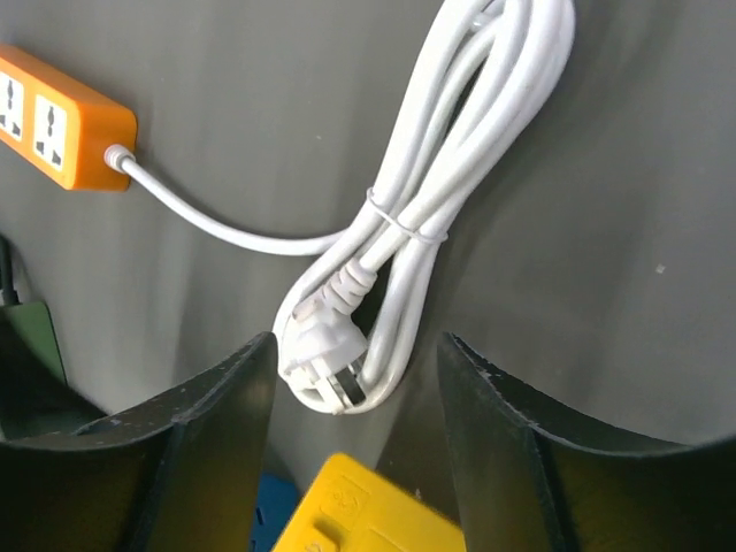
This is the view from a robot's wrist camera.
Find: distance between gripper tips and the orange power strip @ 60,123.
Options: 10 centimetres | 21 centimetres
21 centimetres

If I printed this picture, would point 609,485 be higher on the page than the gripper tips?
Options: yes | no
no

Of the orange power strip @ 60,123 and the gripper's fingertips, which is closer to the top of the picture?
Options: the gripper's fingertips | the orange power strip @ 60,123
the orange power strip @ 60,123

